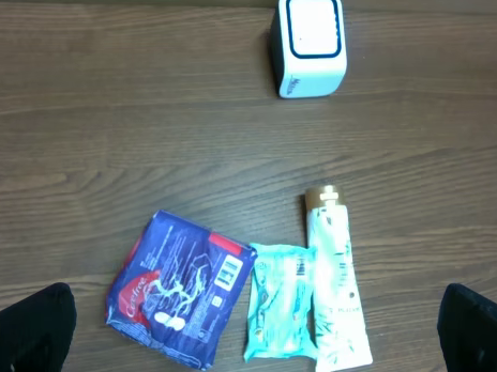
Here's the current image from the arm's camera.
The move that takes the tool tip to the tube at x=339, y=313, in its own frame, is 10cm right, 23cm down and 21cm forward.
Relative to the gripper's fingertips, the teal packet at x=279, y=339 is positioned 3cm right, 25cm down and 19cm forward.
